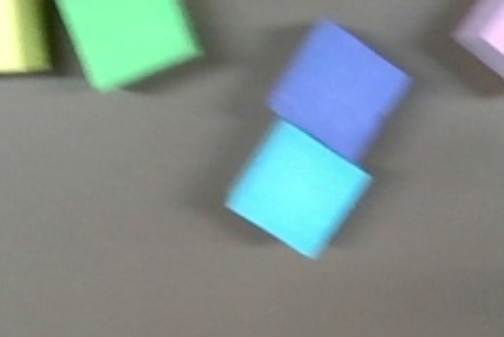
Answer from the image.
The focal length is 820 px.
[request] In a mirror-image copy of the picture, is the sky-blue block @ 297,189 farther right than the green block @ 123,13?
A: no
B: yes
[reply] A
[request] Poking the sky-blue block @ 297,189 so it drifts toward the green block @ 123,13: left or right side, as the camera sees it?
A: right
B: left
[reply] A
